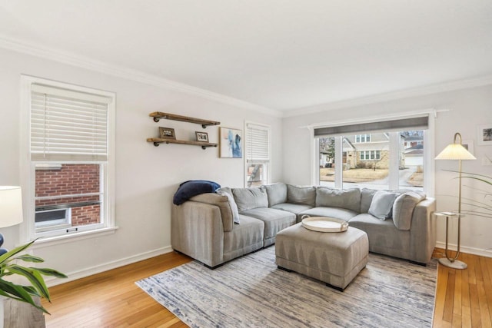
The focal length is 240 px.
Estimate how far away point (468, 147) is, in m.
3.408
